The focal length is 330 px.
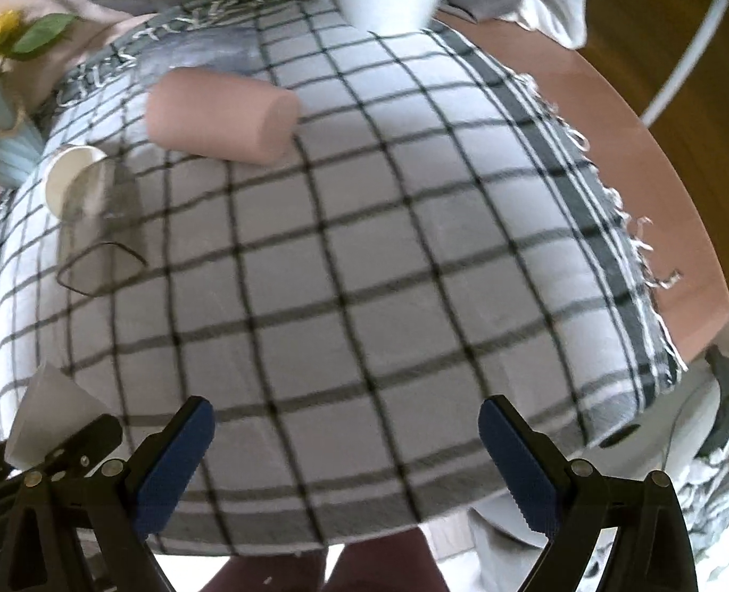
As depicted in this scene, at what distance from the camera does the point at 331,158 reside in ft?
0.748

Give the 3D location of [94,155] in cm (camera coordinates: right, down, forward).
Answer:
(-23.3, -12.7, 19.5)

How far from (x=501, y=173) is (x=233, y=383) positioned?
238 millimetres

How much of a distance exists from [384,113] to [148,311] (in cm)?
24.0

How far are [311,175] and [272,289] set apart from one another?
0.291ft

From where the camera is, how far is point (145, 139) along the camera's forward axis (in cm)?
25.0

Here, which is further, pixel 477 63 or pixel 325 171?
pixel 477 63

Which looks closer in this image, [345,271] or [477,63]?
[345,271]

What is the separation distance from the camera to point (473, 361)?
0.184 meters

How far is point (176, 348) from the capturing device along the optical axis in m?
0.190

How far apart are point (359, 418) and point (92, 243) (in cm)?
27.0

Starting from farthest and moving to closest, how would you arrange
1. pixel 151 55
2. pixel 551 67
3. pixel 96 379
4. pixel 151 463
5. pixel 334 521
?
pixel 551 67
pixel 151 55
pixel 96 379
pixel 334 521
pixel 151 463

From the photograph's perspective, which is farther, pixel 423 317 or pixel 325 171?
pixel 325 171

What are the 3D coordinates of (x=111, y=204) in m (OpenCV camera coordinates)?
(-0.203, -0.076, 0.200)

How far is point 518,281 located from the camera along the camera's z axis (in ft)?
0.647

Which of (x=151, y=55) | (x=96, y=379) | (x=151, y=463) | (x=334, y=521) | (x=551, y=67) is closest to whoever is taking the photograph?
(x=151, y=463)

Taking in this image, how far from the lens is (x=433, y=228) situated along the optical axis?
0.685ft

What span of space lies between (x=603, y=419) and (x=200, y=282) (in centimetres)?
29.3

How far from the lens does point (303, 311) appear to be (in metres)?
0.196

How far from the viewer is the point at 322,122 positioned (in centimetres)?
24.0

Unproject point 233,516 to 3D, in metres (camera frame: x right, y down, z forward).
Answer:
(-0.080, 0.138, 0.159)

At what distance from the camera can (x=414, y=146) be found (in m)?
0.229

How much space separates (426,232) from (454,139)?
0.091m
